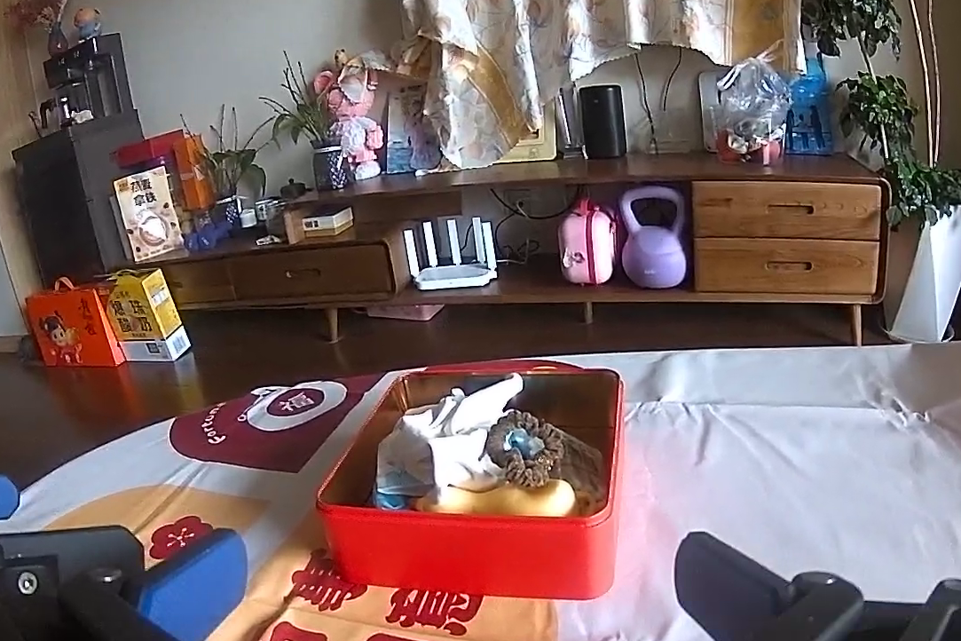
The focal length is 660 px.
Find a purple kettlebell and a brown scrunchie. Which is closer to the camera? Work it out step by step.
Purple kettlebell: at (653, 256), depth: about 161.9 cm
Brown scrunchie: at (524, 472), depth: about 37.7 cm
Depths: 37.7 < 161.9
Closer: brown scrunchie
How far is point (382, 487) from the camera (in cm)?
42.8
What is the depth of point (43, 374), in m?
2.27
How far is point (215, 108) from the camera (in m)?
2.13
